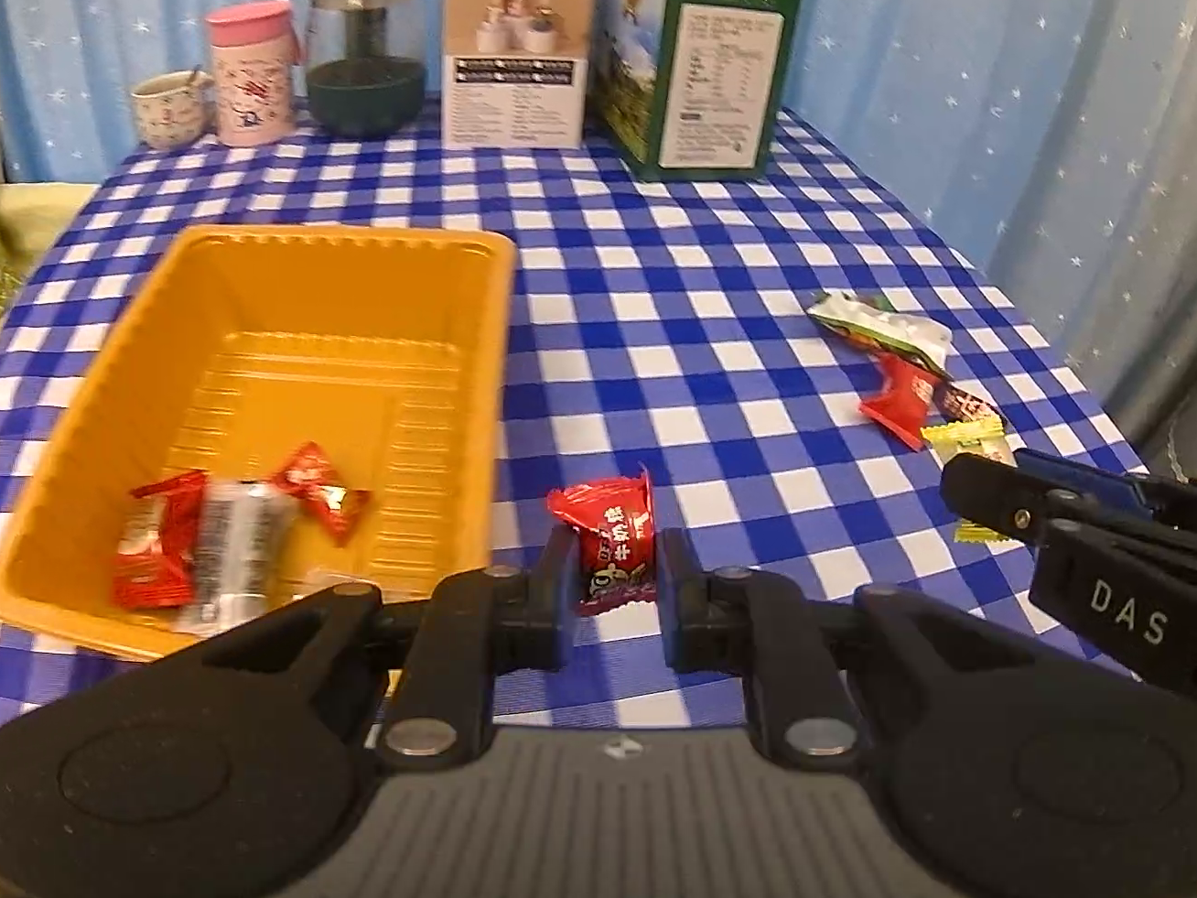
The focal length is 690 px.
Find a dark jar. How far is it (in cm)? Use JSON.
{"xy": [366, 53], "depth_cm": 58.2}
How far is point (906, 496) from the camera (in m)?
0.37
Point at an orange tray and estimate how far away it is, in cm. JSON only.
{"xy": [494, 346], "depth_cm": 32.2}
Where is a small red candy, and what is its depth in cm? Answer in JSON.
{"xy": [610, 543], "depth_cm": 14.6}
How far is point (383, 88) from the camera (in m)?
0.60
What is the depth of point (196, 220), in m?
0.49
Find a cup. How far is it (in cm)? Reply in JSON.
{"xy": [169, 108], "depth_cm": 55.2}
